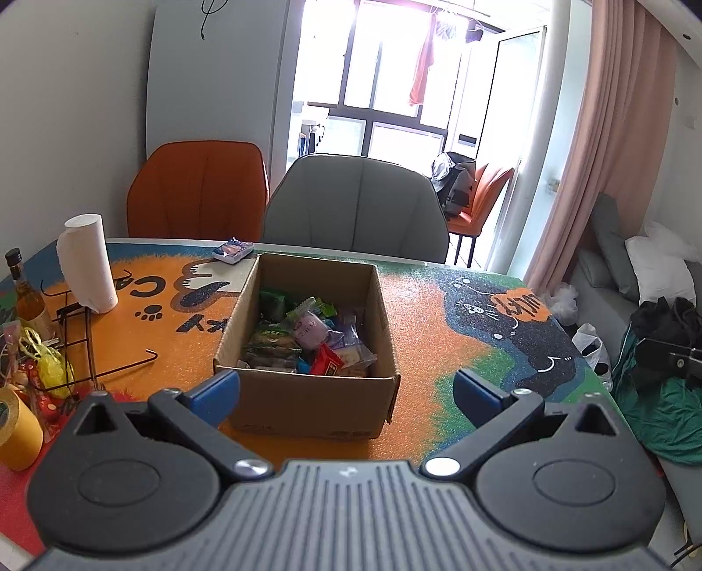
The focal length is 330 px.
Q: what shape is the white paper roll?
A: it's a tall cylinder.
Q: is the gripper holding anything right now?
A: no, its jaws are open and empty.
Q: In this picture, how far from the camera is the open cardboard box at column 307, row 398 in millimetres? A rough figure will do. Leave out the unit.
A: 264
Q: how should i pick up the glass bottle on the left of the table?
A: gently, keeping it upright
